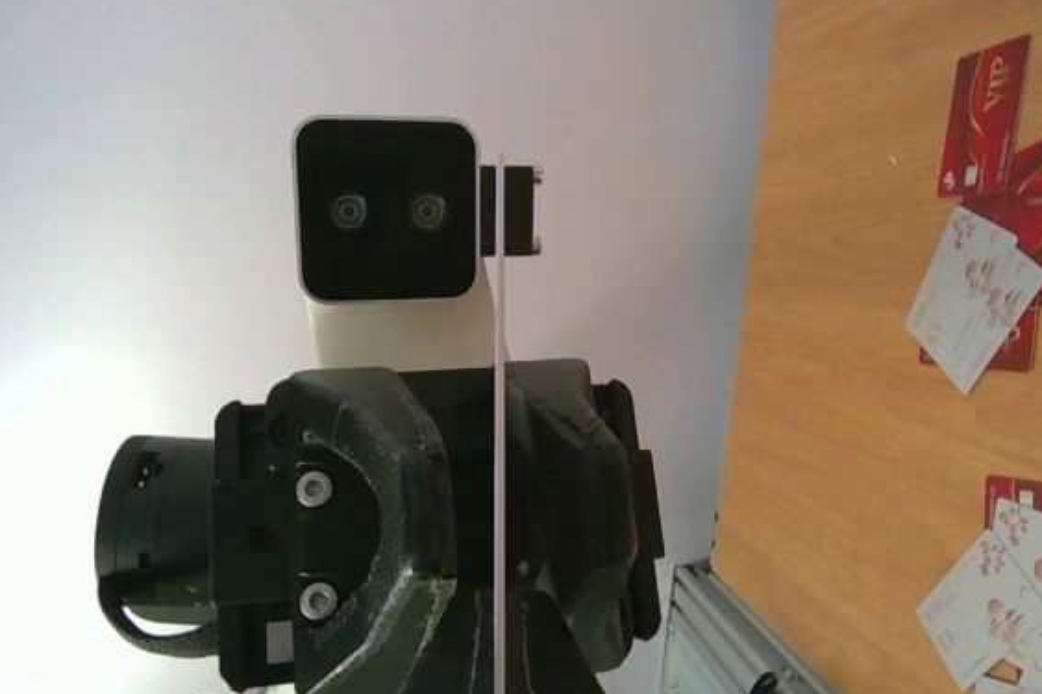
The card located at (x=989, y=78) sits 42.3 centimeters from the camera.
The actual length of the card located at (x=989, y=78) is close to 8.4 centimeters.
